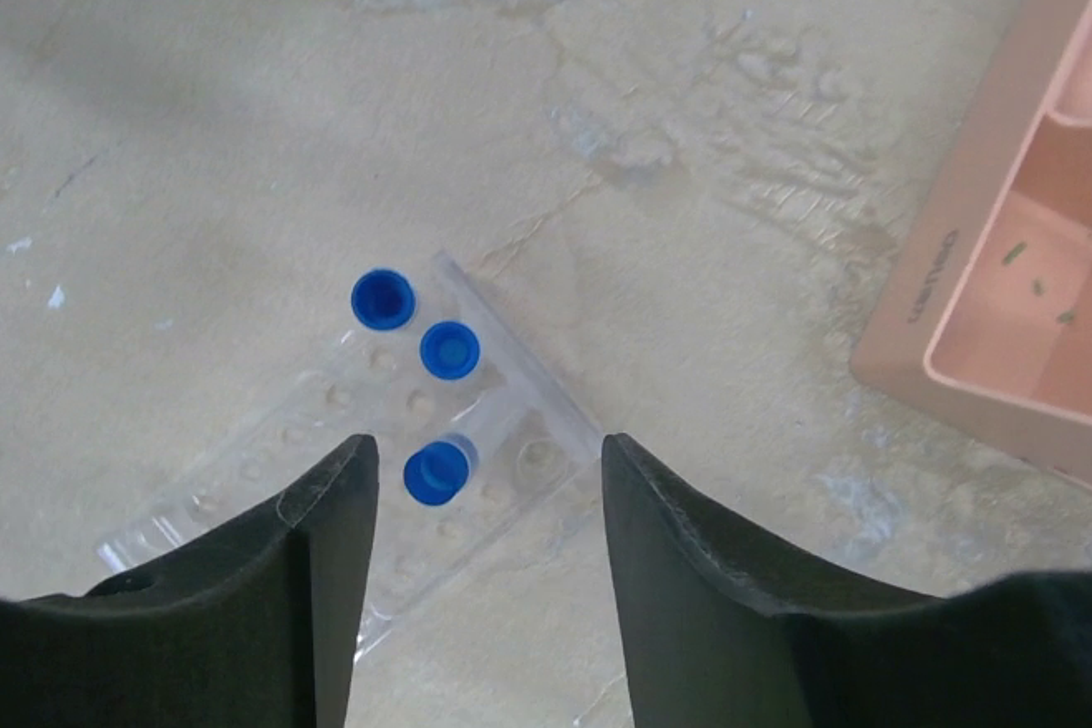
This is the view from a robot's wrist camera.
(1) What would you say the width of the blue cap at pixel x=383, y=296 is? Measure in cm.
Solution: About 1.3 centimeters, judging by the image.
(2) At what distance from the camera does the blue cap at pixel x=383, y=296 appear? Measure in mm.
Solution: The camera is 154 millimeters from the blue cap at pixel x=383, y=296.
